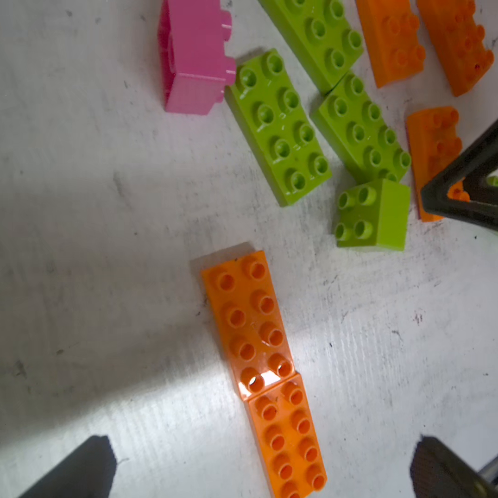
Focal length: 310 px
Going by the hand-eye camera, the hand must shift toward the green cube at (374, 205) up.
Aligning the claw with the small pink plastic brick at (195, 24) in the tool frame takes 2 centimetres to the left and 11 centimetres up.
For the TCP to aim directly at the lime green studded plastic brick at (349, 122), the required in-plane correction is 5 centimetres to the right and 8 centimetres up.
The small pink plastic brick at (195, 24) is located 14 centimetres from the end effector's fingertips.
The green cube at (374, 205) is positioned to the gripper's right.
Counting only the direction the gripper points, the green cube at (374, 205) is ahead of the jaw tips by 9 centimetres.
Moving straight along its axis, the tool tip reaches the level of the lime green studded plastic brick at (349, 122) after 12 centimetres.
